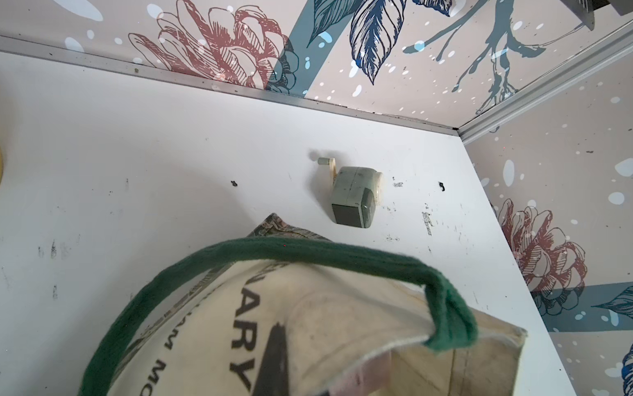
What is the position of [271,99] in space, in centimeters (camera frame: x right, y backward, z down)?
(-8.3, -48.2, -16.6)

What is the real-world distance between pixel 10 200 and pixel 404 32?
576 mm

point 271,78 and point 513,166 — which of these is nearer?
point 271,78

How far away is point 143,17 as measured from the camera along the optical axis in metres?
0.321

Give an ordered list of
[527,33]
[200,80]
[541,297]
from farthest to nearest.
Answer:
1. [541,297]
2. [527,33]
3. [200,80]

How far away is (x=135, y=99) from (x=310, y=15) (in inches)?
10.70

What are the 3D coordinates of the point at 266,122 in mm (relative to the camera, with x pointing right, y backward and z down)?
(-84, -442, -117)

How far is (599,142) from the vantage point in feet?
2.181

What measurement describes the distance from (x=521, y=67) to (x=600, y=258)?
0.427 meters

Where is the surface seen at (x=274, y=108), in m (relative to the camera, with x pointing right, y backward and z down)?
(-0.075, -0.463, -0.145)

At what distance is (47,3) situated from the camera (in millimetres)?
273

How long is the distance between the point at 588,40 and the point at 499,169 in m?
0.313

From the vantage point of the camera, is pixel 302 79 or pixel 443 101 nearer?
pixel 302 79

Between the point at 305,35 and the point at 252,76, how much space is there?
0.110m

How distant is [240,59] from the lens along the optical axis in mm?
424

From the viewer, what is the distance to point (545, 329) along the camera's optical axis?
0.691m

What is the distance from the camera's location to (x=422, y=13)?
45.7cm

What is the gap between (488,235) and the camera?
2.308 ft

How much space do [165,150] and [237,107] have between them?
0.442 ft

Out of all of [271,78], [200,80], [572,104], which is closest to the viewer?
[200,80]

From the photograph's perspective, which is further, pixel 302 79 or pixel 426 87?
pixel 426 87

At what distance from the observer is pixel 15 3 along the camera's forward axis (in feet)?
0.859

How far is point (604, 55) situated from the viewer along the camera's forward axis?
0.642m
